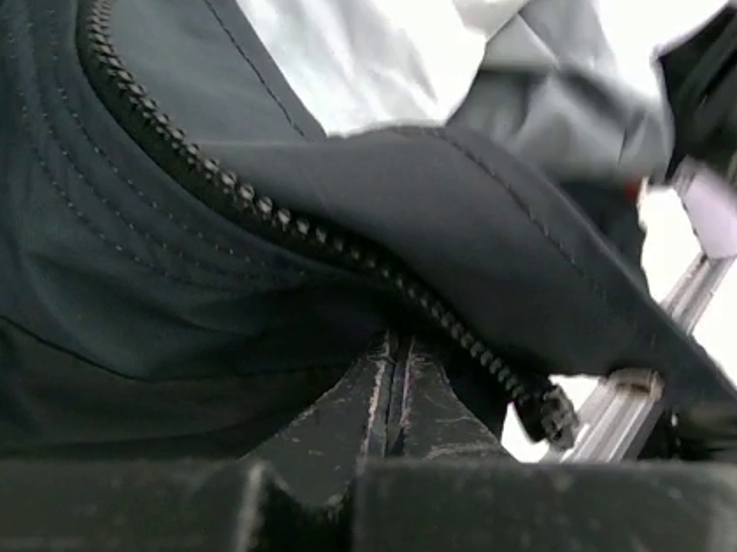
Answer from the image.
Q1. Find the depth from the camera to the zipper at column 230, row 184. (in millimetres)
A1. 125 millimetres

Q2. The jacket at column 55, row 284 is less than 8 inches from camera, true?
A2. Yes

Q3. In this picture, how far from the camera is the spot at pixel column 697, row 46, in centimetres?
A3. 31.9 centimetres

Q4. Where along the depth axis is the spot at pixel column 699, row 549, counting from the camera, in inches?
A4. 1.2 inches

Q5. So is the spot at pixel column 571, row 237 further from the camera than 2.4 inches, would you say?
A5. Yes

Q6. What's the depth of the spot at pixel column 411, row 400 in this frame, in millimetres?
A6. 103 millimetres

